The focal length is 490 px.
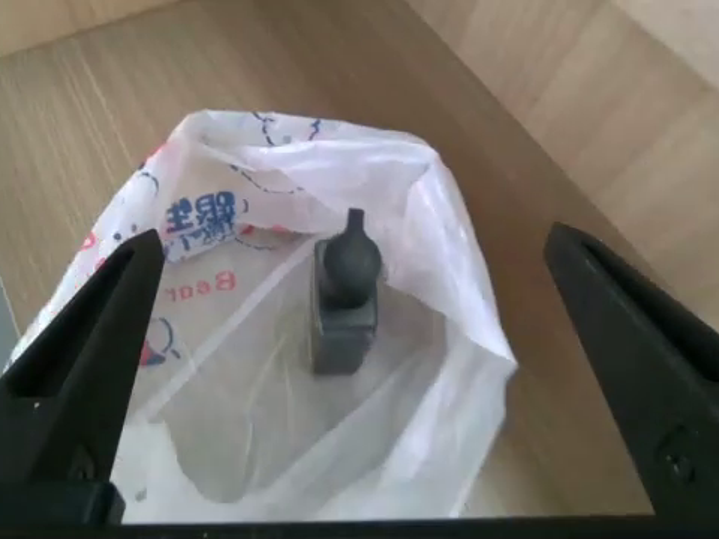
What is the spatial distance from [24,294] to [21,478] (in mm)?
363

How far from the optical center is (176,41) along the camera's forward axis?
0.476 meters

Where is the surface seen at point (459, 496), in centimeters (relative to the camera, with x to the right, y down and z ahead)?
(5.0, 11.6, 25.5)

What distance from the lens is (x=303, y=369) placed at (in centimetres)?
36.1

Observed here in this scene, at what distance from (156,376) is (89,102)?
0.272m

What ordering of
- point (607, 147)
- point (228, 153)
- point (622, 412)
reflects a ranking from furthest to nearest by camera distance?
point (607, 147) > point (228, 153) > point (622, 412)

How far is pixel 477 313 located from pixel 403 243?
0.239ft

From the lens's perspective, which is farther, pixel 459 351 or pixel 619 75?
pixel 619 75

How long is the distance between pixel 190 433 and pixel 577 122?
0.398 meters

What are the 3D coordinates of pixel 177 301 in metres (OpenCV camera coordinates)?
(-0.141, 0.025, 0.369)

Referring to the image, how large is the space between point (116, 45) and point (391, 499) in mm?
478

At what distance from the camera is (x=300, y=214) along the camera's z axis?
0.380 meters

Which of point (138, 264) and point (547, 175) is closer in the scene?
point (138, 264)

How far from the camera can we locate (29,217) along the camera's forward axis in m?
0.380

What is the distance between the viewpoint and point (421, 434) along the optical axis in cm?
30.0

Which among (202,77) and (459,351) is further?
(202,77)

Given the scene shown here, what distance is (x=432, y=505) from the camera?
263 millimetres

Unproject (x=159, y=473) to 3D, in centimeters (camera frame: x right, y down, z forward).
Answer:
(-12.0, 12.3, 28.4)

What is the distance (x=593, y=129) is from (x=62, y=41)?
0.504 m

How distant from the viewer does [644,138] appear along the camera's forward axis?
0.391m

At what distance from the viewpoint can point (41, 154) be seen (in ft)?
1.330

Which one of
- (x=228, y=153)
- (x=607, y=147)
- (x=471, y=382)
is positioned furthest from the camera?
(x=607, y=147)

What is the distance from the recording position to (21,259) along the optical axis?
14.36 inches
